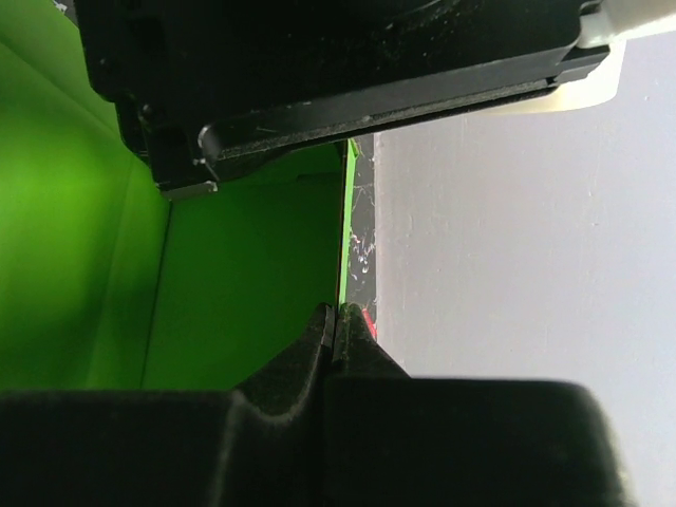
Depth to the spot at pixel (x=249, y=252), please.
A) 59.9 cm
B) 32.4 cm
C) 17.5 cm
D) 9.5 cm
C
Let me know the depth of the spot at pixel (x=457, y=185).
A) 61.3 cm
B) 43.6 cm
A
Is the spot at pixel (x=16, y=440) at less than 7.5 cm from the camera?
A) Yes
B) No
A
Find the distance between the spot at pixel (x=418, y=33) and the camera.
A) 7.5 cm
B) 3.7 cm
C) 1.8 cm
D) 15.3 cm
A
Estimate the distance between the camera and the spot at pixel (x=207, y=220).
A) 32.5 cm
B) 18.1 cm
B
